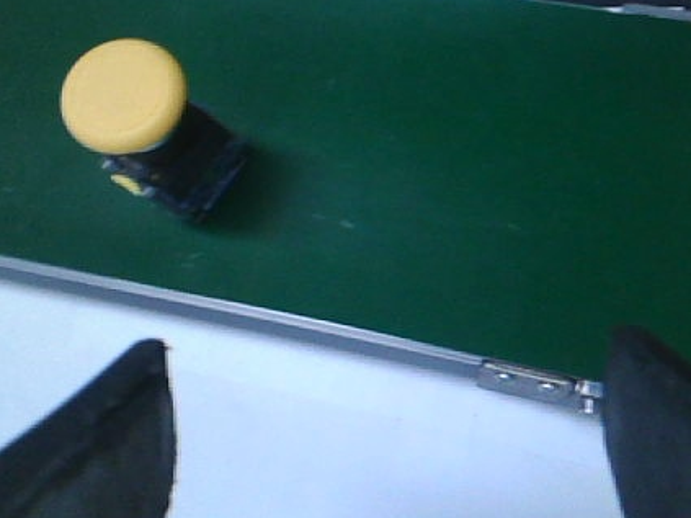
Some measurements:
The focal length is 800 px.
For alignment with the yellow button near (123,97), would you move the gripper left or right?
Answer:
It's left for the yellow button near (123,97).
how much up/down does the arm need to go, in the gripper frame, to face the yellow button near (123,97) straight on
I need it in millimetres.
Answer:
The yellow button near (123,97) is 8 mm up.
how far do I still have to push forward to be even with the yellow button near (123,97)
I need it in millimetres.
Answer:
Roughly 135 mm ahead of the tips.
